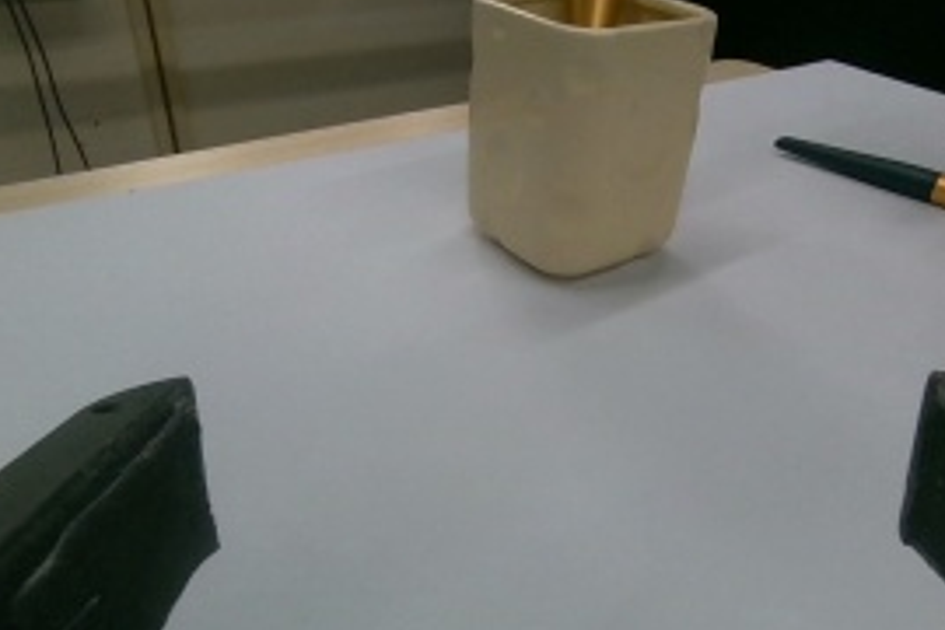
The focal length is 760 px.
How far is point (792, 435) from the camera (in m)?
0.263
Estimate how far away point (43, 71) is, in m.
1.231
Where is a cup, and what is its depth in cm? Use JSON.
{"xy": [589, 131], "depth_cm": 29.3}
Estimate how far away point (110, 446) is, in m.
0.073
